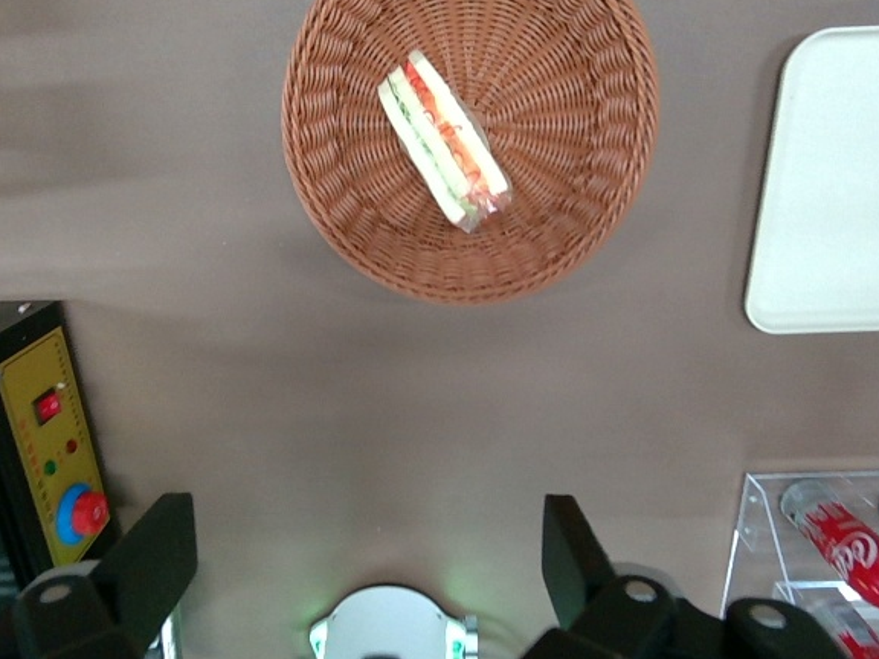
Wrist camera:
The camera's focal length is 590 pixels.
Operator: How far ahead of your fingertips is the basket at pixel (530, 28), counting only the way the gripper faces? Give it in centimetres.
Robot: 35.4 centimetres more.
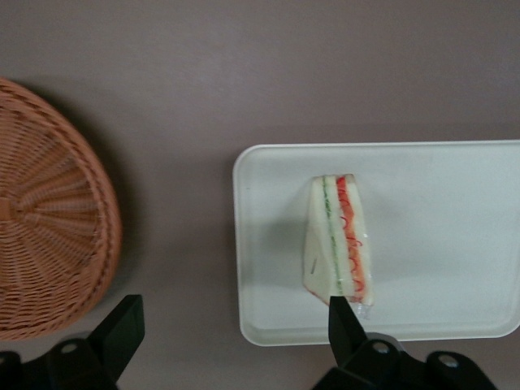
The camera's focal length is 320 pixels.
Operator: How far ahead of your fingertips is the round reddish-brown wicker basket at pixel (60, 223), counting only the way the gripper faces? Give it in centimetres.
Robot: 20.1 centimetres more.
